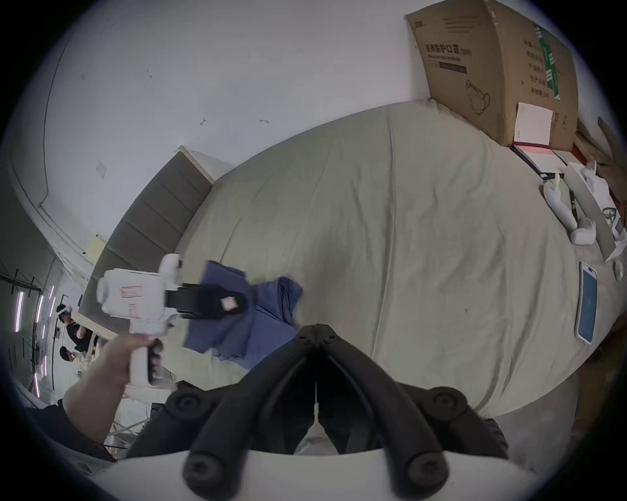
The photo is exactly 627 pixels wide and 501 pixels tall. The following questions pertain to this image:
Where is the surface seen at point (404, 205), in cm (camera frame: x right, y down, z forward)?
(18.9, -9.3, 34.7)

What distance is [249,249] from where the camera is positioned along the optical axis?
493 millimetres

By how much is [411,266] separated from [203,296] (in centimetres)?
32.7

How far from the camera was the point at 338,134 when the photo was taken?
2.258ft

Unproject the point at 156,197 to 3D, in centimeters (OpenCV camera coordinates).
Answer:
(-87.3, -29.9, 76.1)

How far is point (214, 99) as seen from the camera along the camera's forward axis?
2.363ft

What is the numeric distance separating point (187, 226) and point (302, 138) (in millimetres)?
808

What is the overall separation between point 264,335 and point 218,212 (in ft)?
2.18

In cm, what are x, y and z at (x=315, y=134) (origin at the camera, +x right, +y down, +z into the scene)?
(0.9, -57.9, 80.4)

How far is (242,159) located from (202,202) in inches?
15.40

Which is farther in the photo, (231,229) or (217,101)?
(217,101)

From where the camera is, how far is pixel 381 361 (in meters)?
0.22

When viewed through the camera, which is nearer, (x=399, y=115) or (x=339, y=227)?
(x=339, y=227)

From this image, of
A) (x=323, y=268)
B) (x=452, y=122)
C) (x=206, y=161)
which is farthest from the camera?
(x=206, y=161)

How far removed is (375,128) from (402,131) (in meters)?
0.12

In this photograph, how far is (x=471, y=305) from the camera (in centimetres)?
20.1

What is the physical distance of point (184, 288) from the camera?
21.7cm

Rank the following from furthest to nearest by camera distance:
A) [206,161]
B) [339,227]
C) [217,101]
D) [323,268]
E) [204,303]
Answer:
[206,161], [217,101], [339,227], [323,268], [204,303]

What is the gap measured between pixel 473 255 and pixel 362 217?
0.23 meters

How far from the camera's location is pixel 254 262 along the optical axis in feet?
1.48

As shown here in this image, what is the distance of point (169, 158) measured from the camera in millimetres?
1003

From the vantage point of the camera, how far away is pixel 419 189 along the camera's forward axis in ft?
1.16

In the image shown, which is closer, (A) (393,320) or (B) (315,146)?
(A) (393,320)
